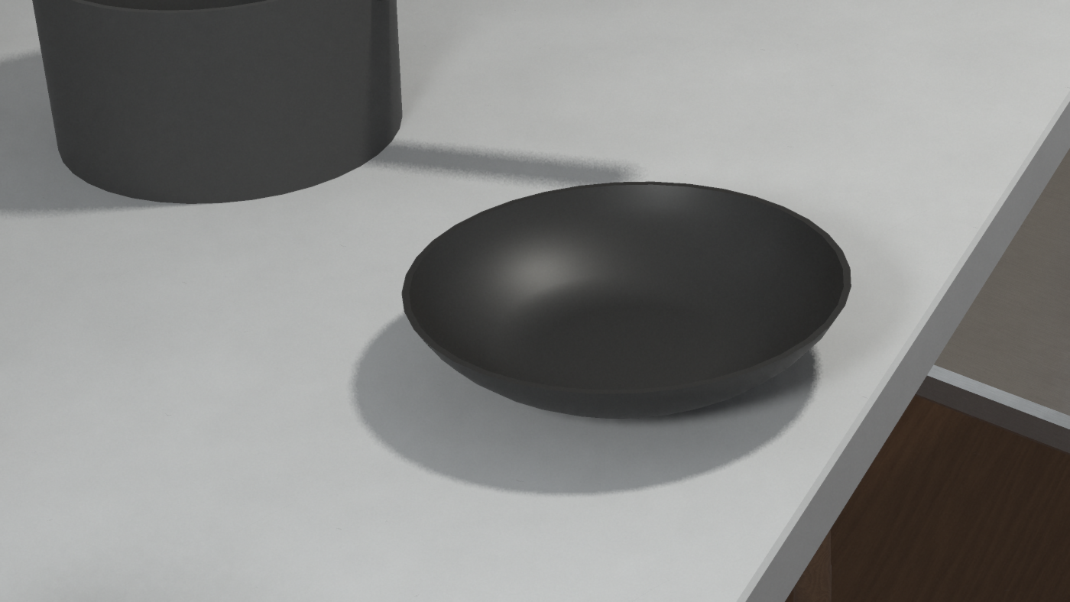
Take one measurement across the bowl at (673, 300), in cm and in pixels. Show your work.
Physical size ~ 17.5 cm
Edges: (403, 300), (846, 300)
Apparent size = 846 - 403 = 443 px
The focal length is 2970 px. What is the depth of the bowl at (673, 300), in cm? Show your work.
Distance = focal length * physical size / apparent size = 2970 * 17.5 / 443 = 117.3 cm
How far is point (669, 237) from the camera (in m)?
1.257
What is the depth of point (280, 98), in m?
1.333
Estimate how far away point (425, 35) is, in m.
1.509
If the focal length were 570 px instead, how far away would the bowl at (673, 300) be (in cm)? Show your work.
Distance = focal length * physical size / apparent size = 570 * 17.5 / 443 = 22.5 cm
